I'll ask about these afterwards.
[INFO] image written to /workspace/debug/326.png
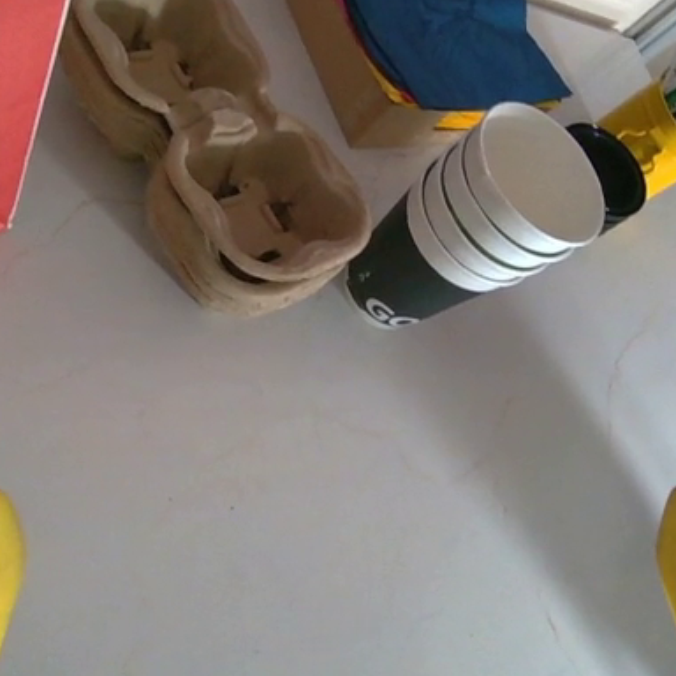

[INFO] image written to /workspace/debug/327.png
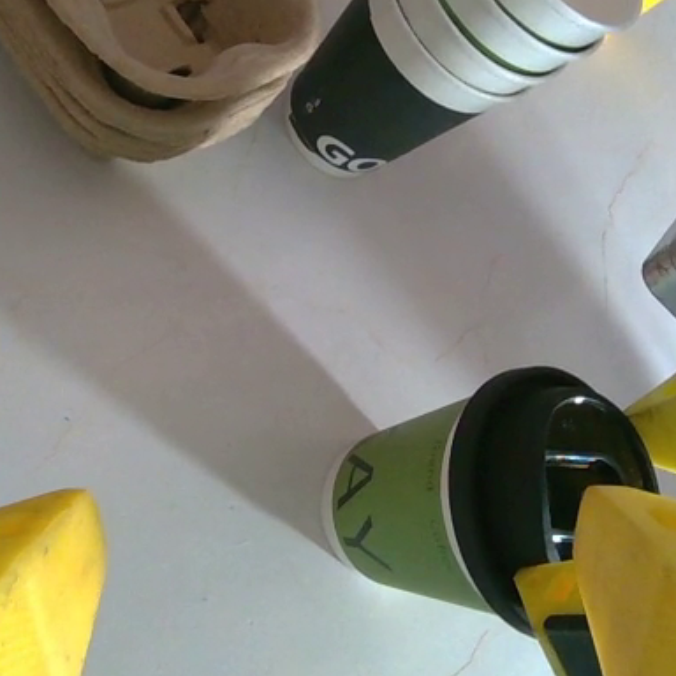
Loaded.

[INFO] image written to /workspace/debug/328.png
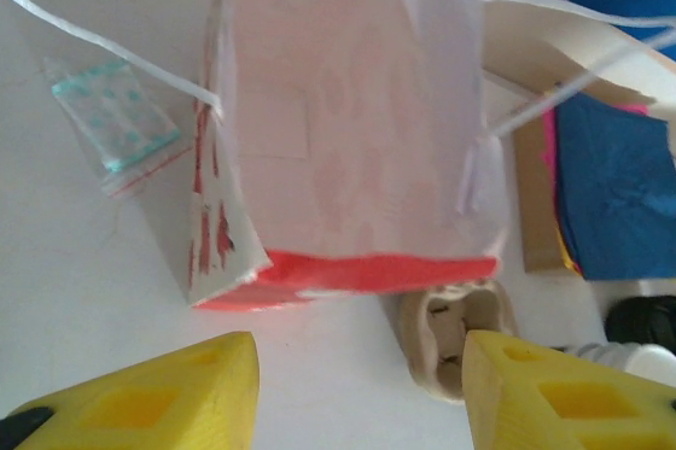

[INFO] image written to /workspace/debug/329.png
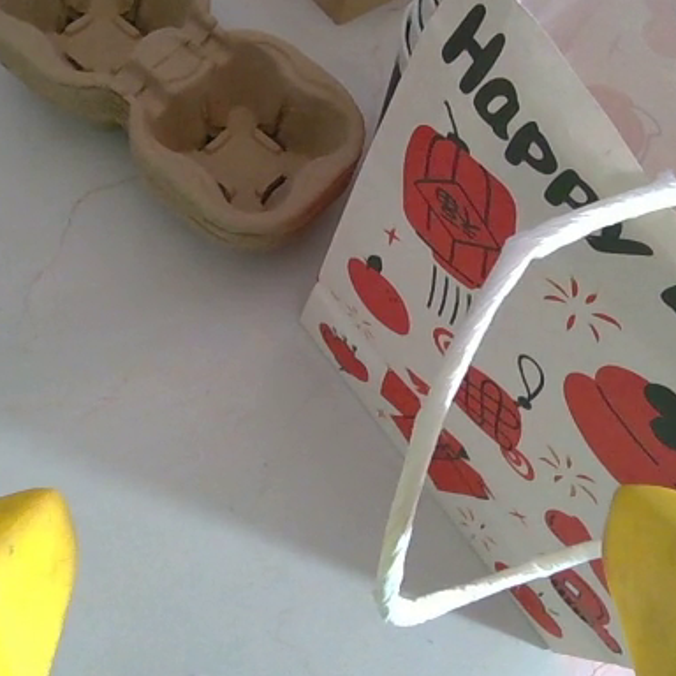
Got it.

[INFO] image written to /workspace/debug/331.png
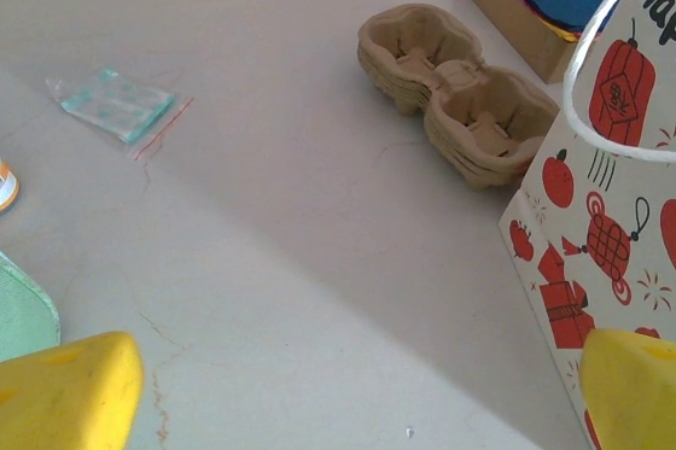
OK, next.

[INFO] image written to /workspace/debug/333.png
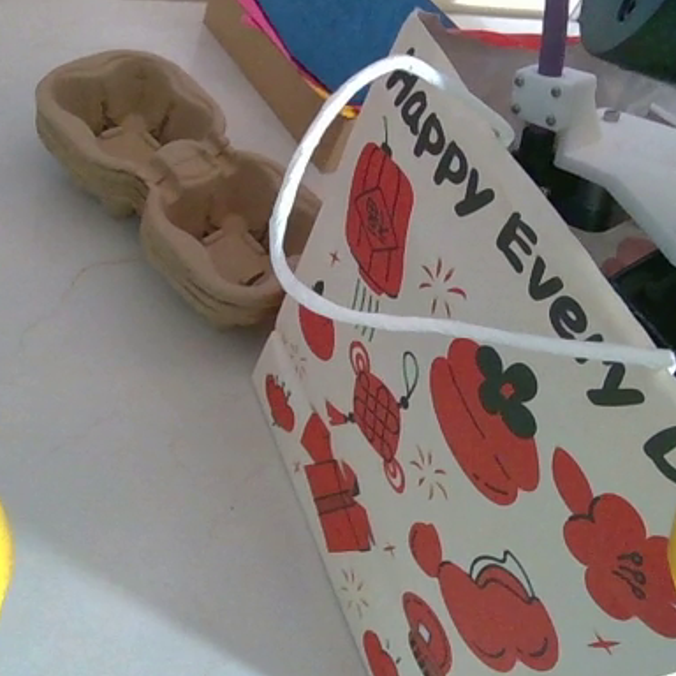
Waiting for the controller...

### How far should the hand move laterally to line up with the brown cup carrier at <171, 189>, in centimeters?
9.7 cm left

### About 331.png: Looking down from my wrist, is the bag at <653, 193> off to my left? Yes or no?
no

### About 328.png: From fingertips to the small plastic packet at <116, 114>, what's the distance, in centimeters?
38.3 cm

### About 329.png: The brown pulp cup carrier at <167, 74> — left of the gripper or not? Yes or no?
yes

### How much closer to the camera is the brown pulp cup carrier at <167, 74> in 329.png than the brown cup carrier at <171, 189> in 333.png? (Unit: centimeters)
7.4 cm

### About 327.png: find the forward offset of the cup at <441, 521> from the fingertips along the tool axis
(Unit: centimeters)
9.4 cm

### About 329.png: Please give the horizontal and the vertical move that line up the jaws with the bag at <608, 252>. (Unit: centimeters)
6.1 cm right, then 0.7 cm up

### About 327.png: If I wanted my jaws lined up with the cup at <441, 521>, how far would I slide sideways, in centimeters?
3.4 cm right

